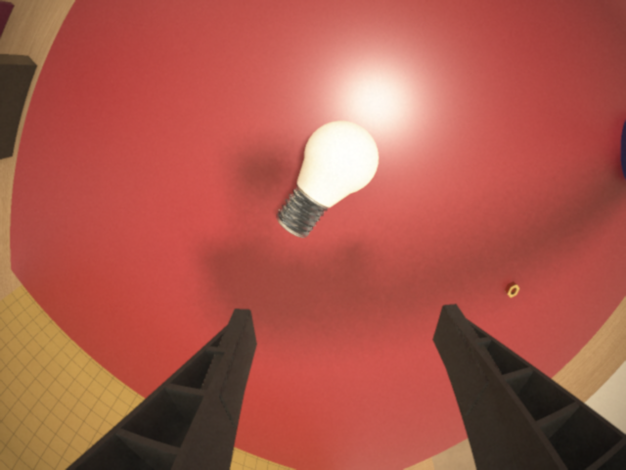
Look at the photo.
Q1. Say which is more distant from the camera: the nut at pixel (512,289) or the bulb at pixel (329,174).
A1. The nut is the farther one.

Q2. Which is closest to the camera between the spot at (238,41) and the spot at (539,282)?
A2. The spot at (238,41) is closest.

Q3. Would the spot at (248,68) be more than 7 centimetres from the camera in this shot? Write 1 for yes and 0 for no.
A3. 1

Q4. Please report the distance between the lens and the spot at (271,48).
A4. Roughly 15.4 centimetres.

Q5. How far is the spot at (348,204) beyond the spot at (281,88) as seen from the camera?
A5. Close to 2.8 centimetres.

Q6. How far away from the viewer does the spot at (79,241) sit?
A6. That's 21.6 centimetres.

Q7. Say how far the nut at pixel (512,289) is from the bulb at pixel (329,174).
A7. They're about 21.8 centimetres apart.

